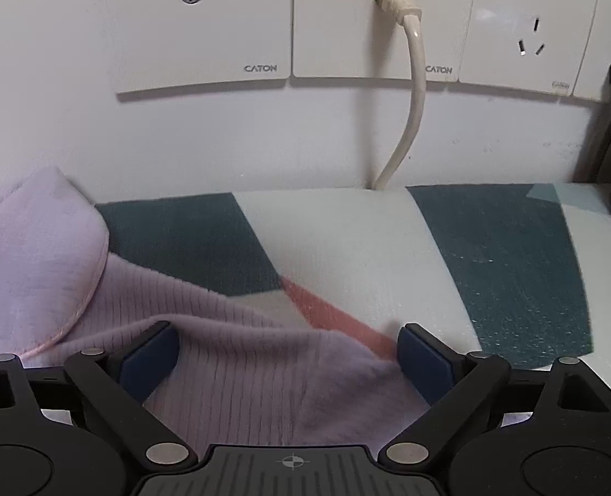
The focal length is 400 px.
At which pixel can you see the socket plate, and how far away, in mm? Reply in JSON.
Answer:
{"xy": [532, 21], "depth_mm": 168}

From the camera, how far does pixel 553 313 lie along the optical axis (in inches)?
6.91

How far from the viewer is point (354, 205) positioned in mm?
220

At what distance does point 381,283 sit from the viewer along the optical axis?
0.19 m

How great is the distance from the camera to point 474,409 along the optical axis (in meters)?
0.07

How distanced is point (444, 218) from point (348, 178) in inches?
2.31

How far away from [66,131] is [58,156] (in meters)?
0.02

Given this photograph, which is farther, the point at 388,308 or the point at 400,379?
the point at 388,308

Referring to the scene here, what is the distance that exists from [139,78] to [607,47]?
10.61 inches

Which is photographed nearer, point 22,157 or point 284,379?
point 284,379

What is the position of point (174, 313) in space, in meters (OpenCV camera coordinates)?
(-0.052, 0.026, 0.156)

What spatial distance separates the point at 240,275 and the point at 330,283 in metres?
0.04

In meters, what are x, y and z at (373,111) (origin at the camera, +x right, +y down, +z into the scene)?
(0.036, -0.070, 0.203)

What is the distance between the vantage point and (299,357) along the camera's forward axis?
0.15 meters

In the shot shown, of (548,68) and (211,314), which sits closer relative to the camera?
(211,314)

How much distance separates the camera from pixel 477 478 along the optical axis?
5.1 cm

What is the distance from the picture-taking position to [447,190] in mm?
233

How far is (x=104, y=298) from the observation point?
6.17 inches
